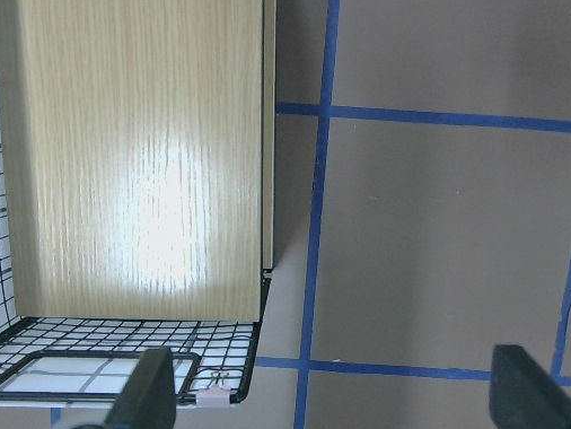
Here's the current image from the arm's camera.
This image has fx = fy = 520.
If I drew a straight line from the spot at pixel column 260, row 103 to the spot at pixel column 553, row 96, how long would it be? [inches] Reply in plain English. Going straight from the spot at pixel column 260, row 103 to the spot at pixel column 553, row 96 covers 10.1 in.
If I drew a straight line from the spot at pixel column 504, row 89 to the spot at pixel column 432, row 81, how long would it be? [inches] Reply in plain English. Going straight from the spot at pixel column 504, row 89 to the spot at pixel column 432, row 81 covers 2.5 in.
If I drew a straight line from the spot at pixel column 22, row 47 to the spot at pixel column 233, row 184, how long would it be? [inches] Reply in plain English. Going straight from the spot at pixel column 22, row 47 to the spot at pixel column 233, row 184 covers 7.5 in.
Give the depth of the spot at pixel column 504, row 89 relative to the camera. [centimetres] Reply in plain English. From the lens, the spot at pixel column 504, row 89 is about 45.8 cm away.
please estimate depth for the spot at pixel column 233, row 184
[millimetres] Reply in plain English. The spot at pixel column 233, row 184 has a depth from the camera of 422 mm.
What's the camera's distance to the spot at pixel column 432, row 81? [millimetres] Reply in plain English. Measured from the camera, the spot at pixel column 432, row 81 is 459 mm away.
